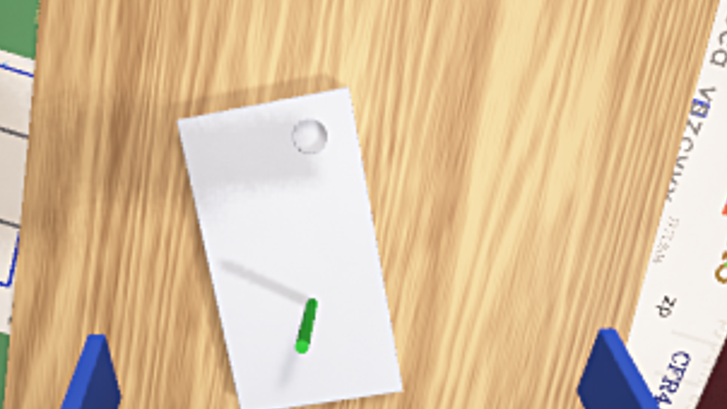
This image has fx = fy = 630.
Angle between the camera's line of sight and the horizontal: 81°
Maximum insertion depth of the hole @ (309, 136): 0.5 centimetres
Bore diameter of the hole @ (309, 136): 1.2 centimetres
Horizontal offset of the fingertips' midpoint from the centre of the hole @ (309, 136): 4.3 centimetres
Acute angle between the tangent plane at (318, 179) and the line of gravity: 90°
